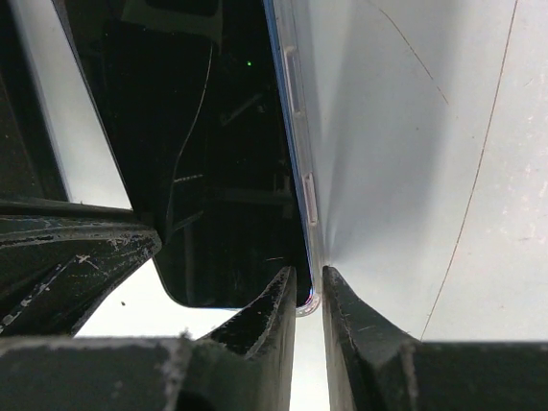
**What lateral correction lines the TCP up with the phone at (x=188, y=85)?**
I'd say 1.5 in to the left.

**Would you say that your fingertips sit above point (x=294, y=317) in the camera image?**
Yes.

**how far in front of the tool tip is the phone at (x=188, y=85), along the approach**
Roughly 1.4 in ahead of the tips.

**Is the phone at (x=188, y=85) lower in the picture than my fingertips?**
No.

